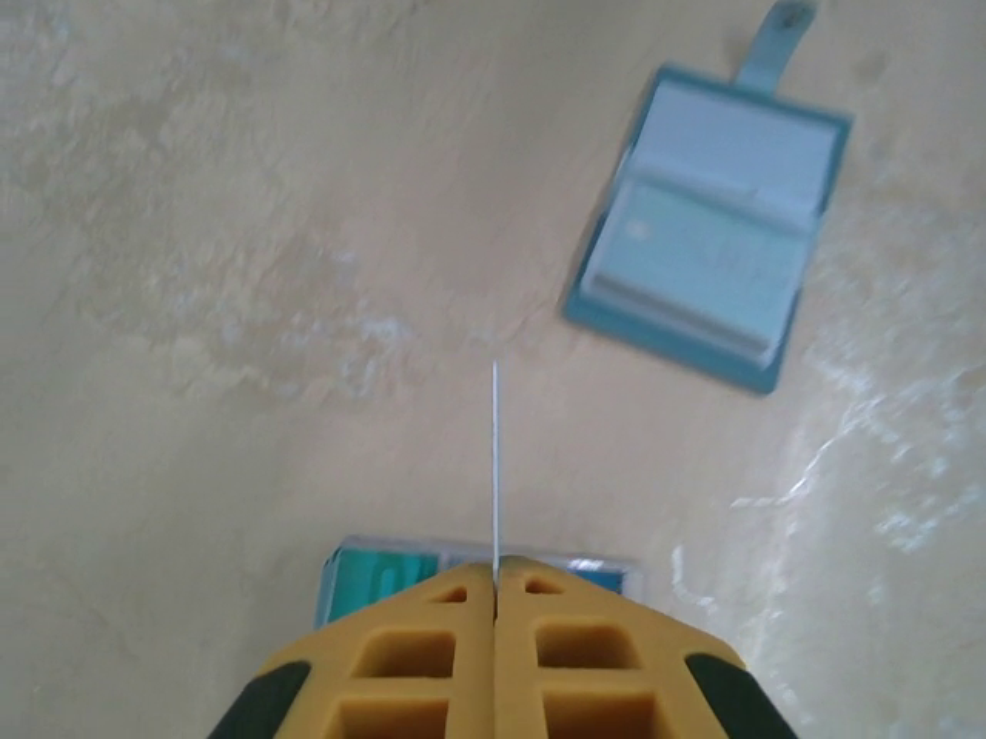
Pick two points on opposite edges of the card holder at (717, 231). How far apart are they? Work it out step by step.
True span ≈ 10.4 cm
Edges: (629, 138), (823, 213)
Span in pixels = √((823 − 629)² + (213 − 138)²) = 208 px
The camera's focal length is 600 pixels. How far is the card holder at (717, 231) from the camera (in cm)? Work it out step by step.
Depth = focal length × true span / span in pixels = 600 × 10.4 / 208 = 30.0 cm
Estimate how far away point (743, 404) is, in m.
0.277
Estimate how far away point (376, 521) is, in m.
0.259
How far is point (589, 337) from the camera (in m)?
0.285
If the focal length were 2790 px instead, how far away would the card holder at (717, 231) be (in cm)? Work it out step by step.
Depth = focal length × true span / span in pixels = 2790 × 10.4 / 208 = 139.5 cm
